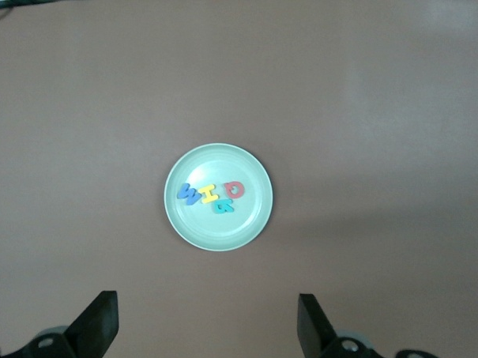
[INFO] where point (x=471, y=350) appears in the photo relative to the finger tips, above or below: below
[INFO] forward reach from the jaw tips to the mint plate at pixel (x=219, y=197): 42 cm
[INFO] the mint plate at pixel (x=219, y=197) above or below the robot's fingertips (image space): above
